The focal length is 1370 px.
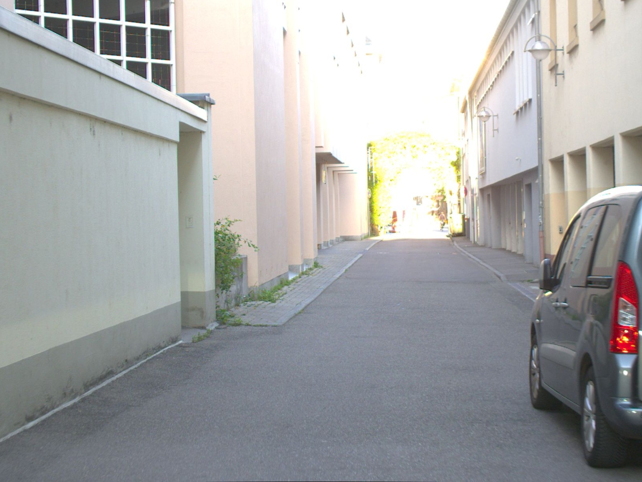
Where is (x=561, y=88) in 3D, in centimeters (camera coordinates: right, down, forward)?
(550, -345, 3141)

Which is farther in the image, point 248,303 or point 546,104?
point 546,104

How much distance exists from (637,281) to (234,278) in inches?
486

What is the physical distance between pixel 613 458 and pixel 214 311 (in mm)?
10874

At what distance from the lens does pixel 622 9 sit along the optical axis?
22339mm

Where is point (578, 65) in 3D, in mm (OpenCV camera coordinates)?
(5295, -3596, 28368)

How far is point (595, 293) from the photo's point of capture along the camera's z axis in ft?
27.9

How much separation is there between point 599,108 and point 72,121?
1578 centimetres

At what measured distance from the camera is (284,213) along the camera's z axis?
27346mm

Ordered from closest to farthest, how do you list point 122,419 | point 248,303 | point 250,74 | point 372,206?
point 122,419
point 248,303
point 250,74
point 372,206

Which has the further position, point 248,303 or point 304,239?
point 304,239

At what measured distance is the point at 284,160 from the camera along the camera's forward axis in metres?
27.5

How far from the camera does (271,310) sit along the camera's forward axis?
858 inches

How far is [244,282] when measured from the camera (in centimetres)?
1995

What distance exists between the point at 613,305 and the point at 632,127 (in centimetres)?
1373

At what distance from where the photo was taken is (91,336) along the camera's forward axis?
11.6m

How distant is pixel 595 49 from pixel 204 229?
33.4 ft

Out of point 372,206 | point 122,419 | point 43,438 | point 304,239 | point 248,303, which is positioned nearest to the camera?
point 43,438

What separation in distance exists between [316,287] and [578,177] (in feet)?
19.2

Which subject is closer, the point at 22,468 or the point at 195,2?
the point at 22,468

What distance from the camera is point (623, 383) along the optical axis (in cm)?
815

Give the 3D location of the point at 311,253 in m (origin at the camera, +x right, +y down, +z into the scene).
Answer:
(-0.23, 0.30, 34.16)

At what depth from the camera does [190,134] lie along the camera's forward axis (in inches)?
652
